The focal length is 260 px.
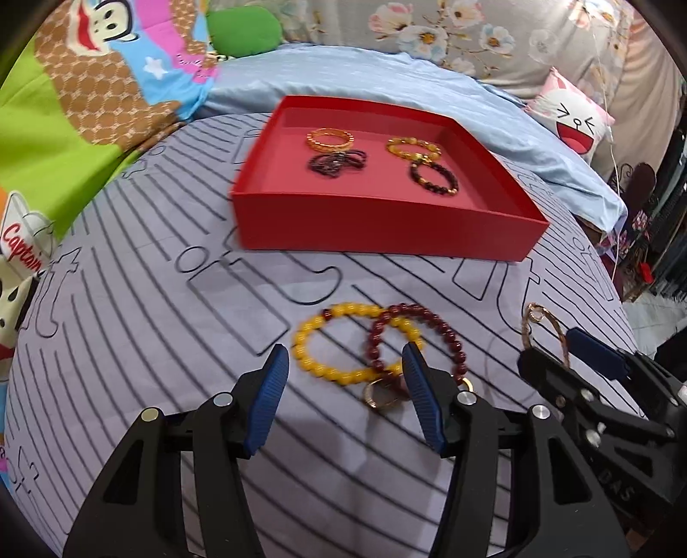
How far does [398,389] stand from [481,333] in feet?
0.245

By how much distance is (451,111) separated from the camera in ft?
1.308

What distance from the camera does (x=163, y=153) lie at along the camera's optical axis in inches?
10.28

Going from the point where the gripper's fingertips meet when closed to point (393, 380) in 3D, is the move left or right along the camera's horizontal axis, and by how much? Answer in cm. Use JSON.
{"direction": "right", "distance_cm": 2.7}

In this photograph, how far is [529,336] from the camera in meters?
0.163

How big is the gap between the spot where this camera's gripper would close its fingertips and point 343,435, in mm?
47

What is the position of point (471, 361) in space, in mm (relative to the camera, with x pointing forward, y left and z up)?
(149, -82, -53)

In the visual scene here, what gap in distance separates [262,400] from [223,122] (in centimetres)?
40.5

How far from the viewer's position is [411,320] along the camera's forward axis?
162 millimetres

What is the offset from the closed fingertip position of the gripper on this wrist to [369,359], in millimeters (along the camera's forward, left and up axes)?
(8, -14, -9)

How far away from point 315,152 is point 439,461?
30.5 centimetres

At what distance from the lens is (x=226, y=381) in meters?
0.126

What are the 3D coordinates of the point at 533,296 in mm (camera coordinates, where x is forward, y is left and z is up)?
(187, -165, -15)

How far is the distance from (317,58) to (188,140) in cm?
63.4

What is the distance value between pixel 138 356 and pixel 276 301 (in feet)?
0.327

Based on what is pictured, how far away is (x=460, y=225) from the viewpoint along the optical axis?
6.53 inches

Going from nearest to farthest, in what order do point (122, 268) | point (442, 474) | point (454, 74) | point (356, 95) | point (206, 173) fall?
point (442, 474)
point (122, 268)
point (206, 173)
point (356, 95)
point (454, 74)

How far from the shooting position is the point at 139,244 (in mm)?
170

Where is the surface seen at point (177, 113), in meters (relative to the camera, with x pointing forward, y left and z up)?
(0.311, 0.278, 0.275)

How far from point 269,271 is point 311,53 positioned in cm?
97.4

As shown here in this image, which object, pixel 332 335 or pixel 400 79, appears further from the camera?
pixel 400 79

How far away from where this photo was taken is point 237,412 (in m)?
0.072

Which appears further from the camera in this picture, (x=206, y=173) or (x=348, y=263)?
(x=206, y=173)

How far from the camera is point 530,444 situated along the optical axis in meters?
0.051

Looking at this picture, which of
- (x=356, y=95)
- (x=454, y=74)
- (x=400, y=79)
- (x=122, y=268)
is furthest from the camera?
(x=454, y=74)

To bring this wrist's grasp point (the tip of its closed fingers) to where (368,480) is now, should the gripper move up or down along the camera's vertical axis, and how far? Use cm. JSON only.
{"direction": "down", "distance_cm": 6.7}

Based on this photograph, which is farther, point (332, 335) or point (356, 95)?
point (356, 95)
